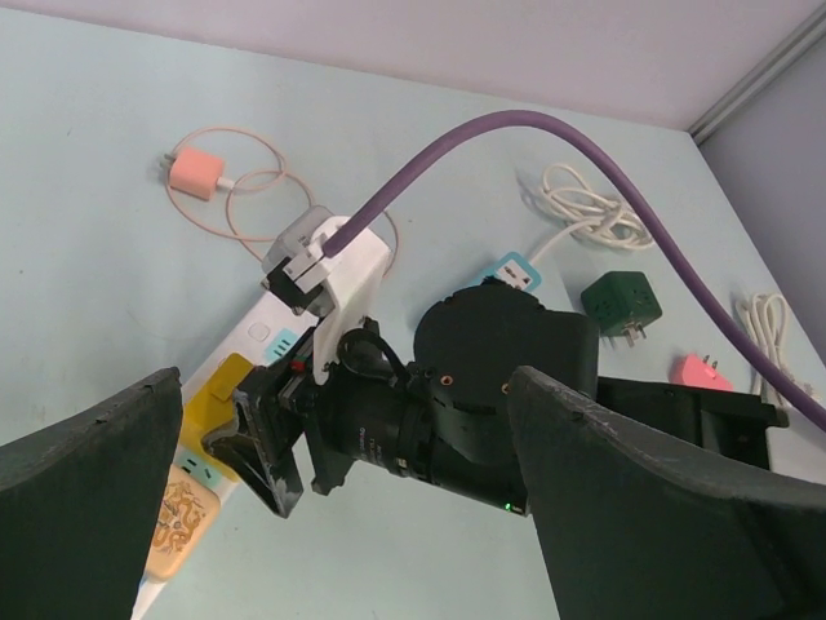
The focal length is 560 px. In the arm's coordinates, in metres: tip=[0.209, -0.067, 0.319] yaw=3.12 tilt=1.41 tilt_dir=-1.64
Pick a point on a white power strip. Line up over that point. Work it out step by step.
White power strip: pixel (267, 330)
Spot straight below the gripper: (223, 545)
Offset right in the picture ≈ 0.015 m
Offset up in the picture ≈ 0.168 m
Picture right, in the arm's axes = (cos(yaw), sin(yaw)) = (cos(3.12), sin(3.12)) = (-1.000, 0.022)
Picture up, in the arm's axes = (-sin(yaw), cos(yaw)) = (-0.022, -1.000)
Move = offset right × picture right + offset up × picture up = 0.015 × (-1.000, 0.022) + 0.168 × (-0.022, -1.000) = (-0.019, -0.168) m
Target = tip + move = (0.209, -0.067) + (-0.019, -0.168) = (0.190, -0.235) m
Distance to move = √((-0.019)² + (-0.168)²) = 0.169 m
Already lined up (within 0.02 m)? 0.169 ≥ 0.02, so no
